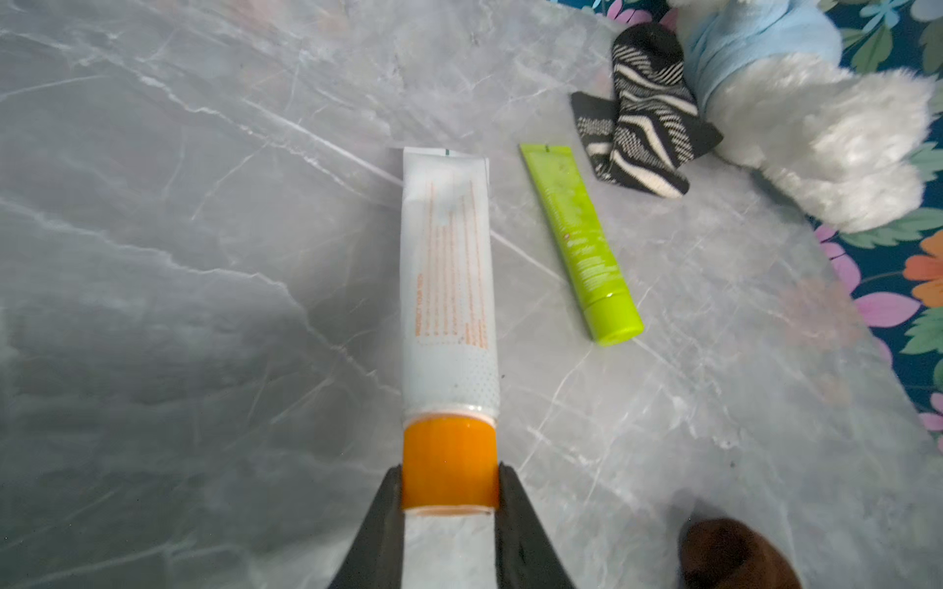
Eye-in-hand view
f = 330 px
- To line the green tube at (581, 239) up vertically with the plush toy in the picture, must the green tube at (581, 239) slide to the left?
- no
- Suppose a fan blew on the plush toy from the side that faces the centre of the picture. Which way would it get pushed, left or right?
- right
- Suppose a sound pulse were emitted from the camera. Which would it hit later, the green tube at (581, 239) or the white toothpaste tube at (450, 266)?
- the green tube
- If the photo is trimmed a little at a time from the top, which of the plush toy or the green tube at (581, 239) gets cut off first?
- the plush toy
